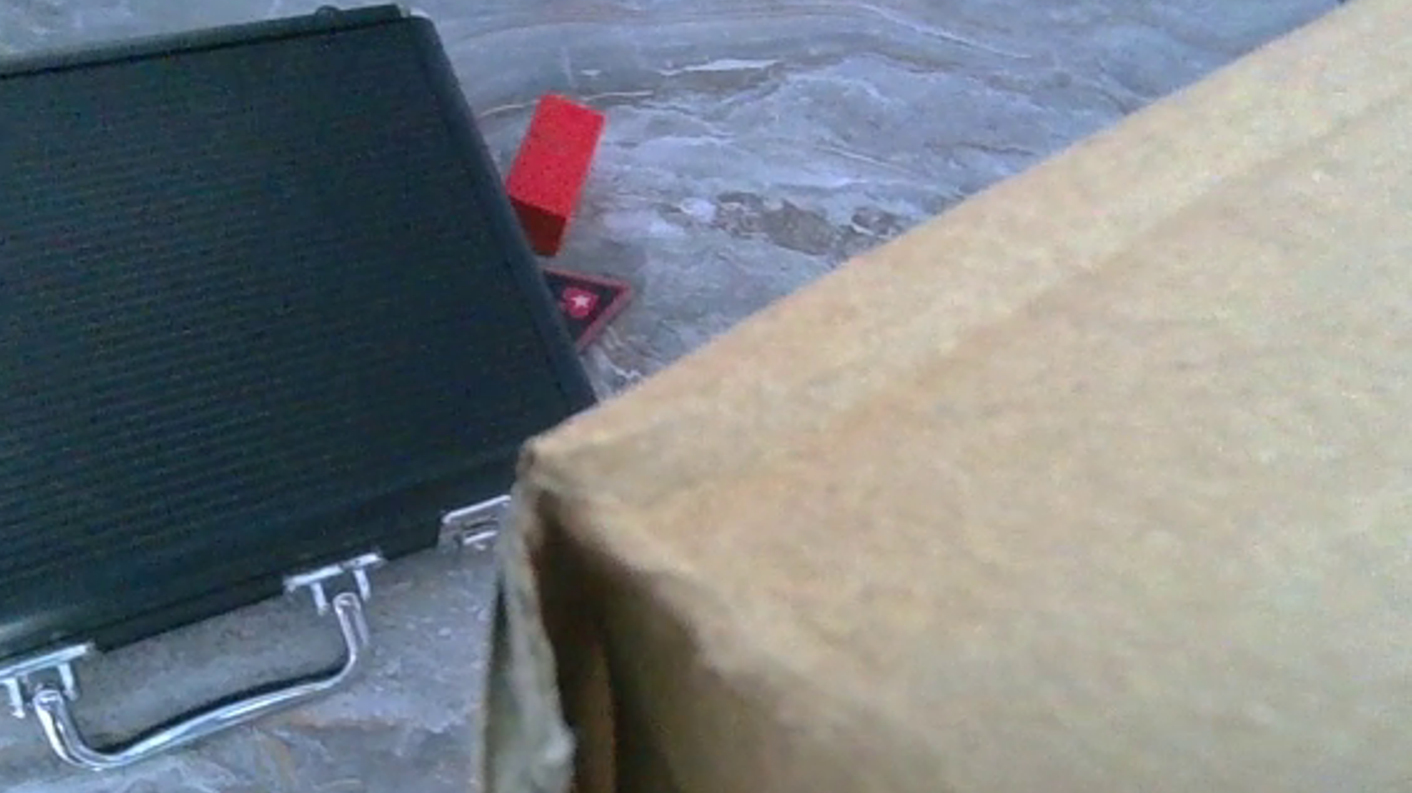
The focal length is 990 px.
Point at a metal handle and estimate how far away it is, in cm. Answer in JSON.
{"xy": [41, 684], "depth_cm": 30.3}
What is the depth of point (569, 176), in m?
0.418
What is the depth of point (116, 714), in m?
0.332
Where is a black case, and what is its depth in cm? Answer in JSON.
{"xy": [186, 318], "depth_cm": 31.9}
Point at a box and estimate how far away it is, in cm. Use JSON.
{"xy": [947, 739], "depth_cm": 6.1}
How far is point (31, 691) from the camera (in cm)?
30.2
